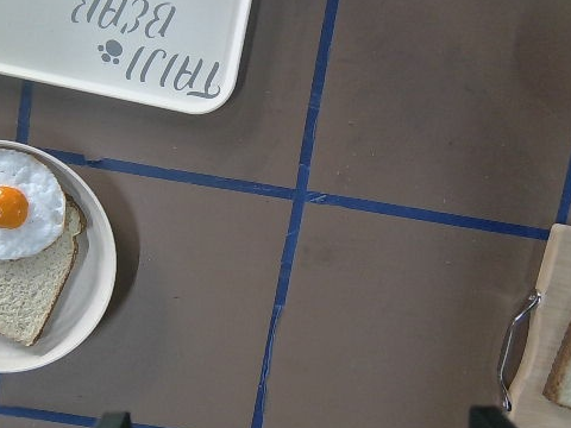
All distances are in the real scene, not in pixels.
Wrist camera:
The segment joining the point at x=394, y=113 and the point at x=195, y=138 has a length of 17 cm.
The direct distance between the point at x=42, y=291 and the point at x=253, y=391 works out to 21 cm.
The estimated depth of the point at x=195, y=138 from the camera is 48 cm.
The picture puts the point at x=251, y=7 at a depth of 47 cm.
